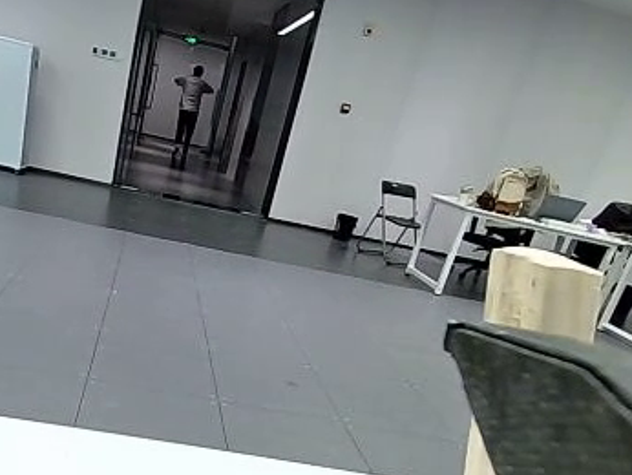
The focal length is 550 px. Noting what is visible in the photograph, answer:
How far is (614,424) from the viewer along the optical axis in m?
0.072

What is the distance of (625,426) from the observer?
0.231ft

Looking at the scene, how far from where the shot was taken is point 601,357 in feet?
0.267

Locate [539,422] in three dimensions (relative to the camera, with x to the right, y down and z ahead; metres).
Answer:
(0.032, 0.027, 0.084)

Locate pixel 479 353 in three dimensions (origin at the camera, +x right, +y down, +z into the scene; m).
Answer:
(0.027, 0.020, 0.099)

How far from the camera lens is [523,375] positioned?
0.088 metres

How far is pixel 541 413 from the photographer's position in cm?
8.3

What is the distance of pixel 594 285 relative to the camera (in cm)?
19.5

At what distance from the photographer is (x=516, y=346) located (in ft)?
0.297

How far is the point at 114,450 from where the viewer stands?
1.265ft

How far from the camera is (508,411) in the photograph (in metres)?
0.091
